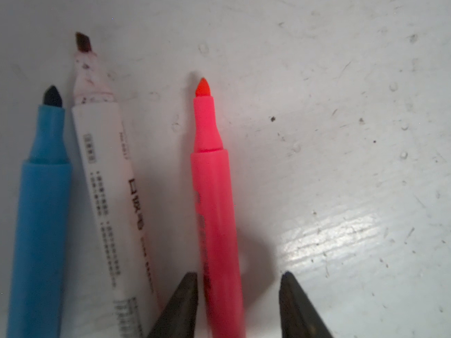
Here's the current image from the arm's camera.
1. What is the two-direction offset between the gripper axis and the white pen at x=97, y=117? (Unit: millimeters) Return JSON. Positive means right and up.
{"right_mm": -49, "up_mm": 61}
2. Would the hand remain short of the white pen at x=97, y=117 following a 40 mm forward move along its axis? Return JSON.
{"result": false}
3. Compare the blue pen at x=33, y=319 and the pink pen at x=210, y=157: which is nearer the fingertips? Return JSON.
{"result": "pink pen"}
